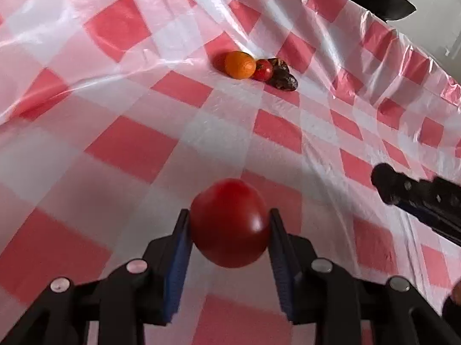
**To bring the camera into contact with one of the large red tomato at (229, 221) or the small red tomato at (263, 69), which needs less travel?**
The large red tomato

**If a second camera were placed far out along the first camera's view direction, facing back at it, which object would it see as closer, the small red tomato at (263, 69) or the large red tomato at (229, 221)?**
The small red tomato

